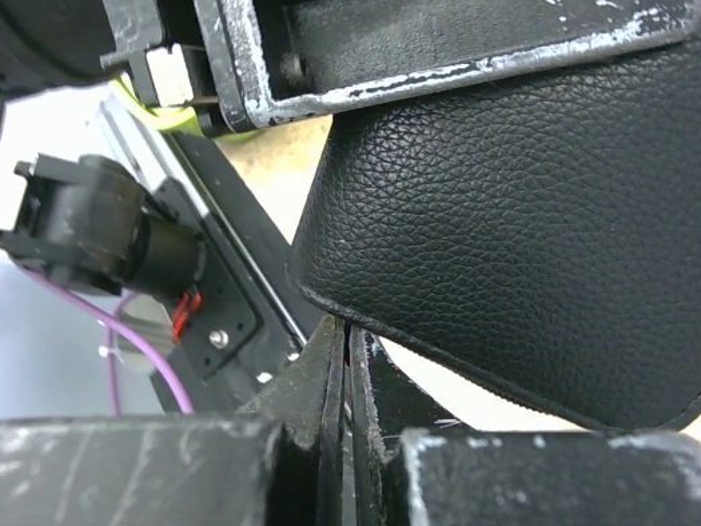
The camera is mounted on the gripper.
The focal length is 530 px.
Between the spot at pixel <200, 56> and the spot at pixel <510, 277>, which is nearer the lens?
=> The spot at pixel <200, 56>
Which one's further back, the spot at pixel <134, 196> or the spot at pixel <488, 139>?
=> The spot at pixel <134, 196>
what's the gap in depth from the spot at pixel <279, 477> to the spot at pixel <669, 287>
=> About 7.2 centimetres
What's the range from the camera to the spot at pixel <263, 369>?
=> About 38.5 centimetres
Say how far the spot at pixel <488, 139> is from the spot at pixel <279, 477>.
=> About 8.8 centimetres
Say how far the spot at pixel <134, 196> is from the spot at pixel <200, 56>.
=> About 30.1 centimetres
